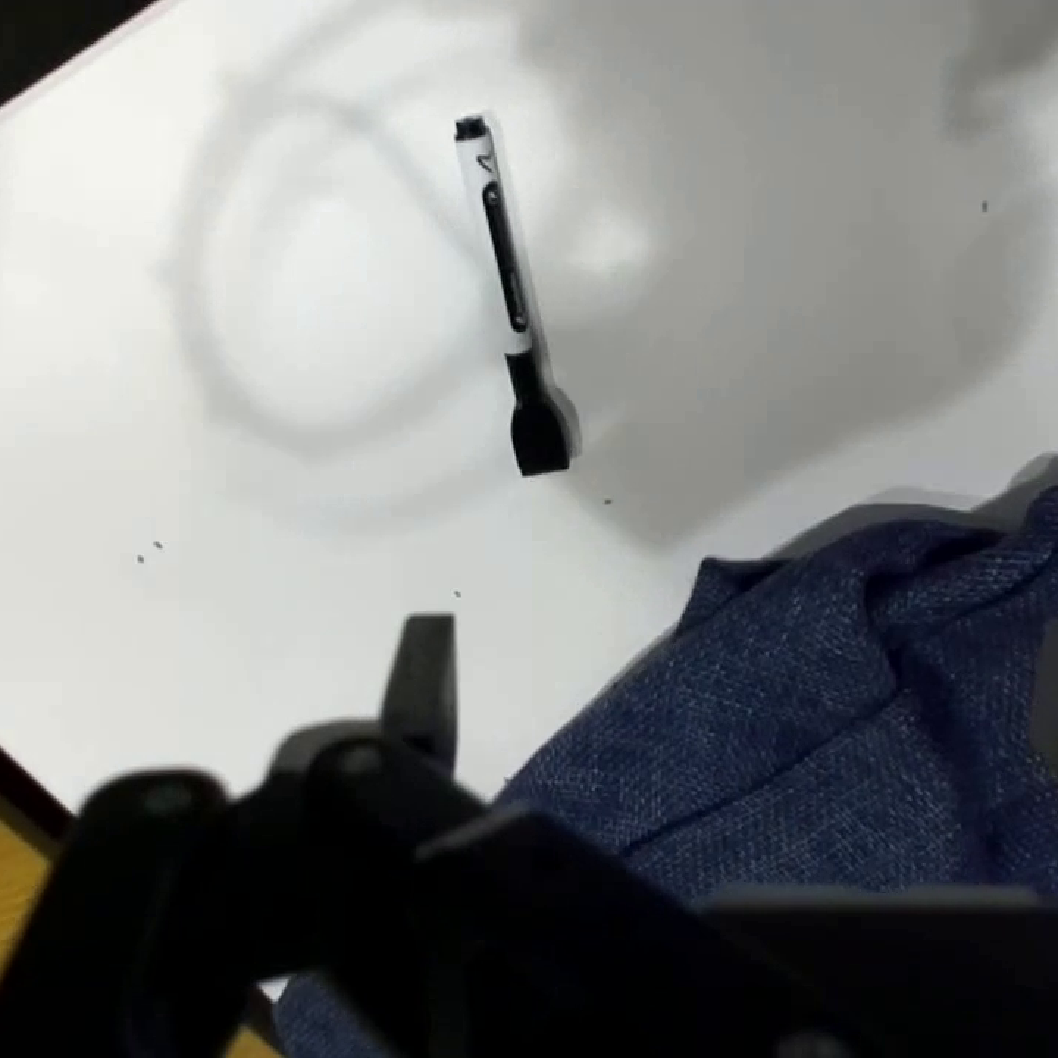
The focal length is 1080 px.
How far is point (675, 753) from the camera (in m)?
0.39
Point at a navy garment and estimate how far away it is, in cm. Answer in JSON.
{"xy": [855, 733], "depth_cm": 38.1}
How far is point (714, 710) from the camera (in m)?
0.39
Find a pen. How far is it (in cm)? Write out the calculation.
Position in the image: (516, 309)
Endpoints: (471, 117), (547, 472)
Apparent size = sqrt((547 - 471)**2 + (472 - 117)**2) = 363 px
Actual size ~ 12.2 cm
Depth = focal length * actual size / apparent size = 1080 * 12.2 / 363 = 36.3 cm
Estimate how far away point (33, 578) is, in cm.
41.2
